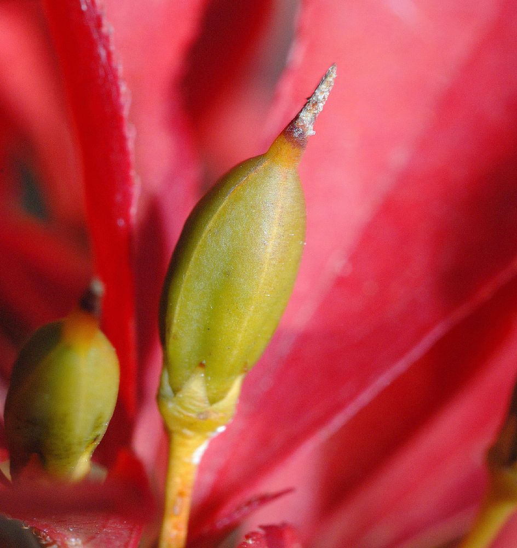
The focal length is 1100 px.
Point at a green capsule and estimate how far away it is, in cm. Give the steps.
Position in the image: (236, 264)
Edges: (173, 393), (332, 70)
Span in the image = sqrt((332 - 173)^2 + (393 - 70)^2) = 360 px
Physical span ≈ 1.5 cm
Depth = focal length * physical span / span in the image = 1100 * 1.5 / 360 = 4.6 cm
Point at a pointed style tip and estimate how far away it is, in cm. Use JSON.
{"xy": [311, 108], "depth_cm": 4.3}
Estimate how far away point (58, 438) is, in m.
0.043
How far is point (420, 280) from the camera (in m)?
0.059
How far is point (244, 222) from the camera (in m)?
0.044
